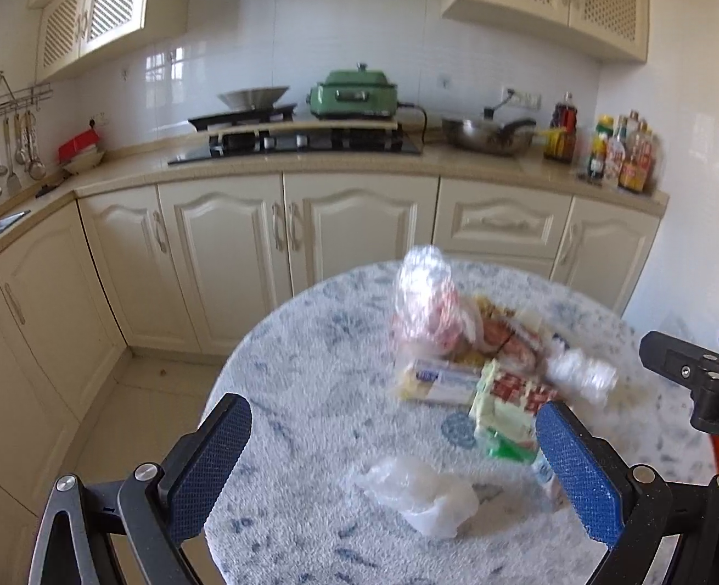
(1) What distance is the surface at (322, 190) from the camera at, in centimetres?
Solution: 83.7
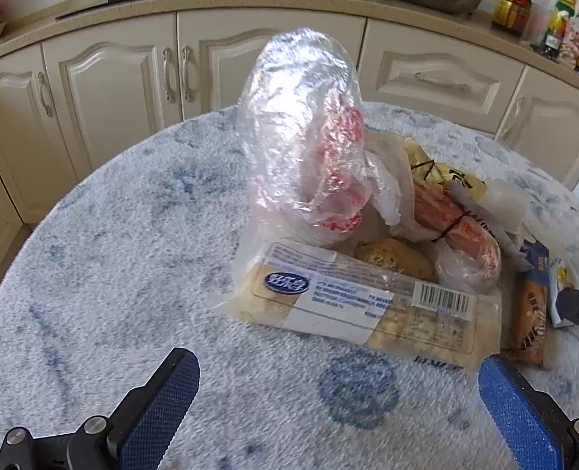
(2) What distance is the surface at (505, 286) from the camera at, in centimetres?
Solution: 17.8
